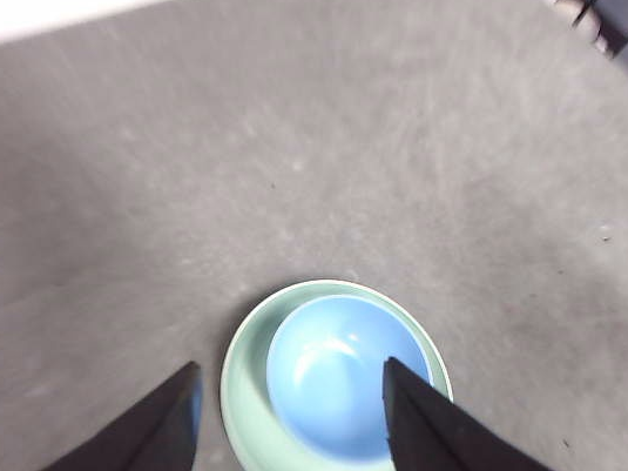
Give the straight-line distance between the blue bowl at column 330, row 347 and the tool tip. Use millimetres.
About 364 mm
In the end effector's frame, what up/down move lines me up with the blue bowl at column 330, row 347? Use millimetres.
Down 181 mm
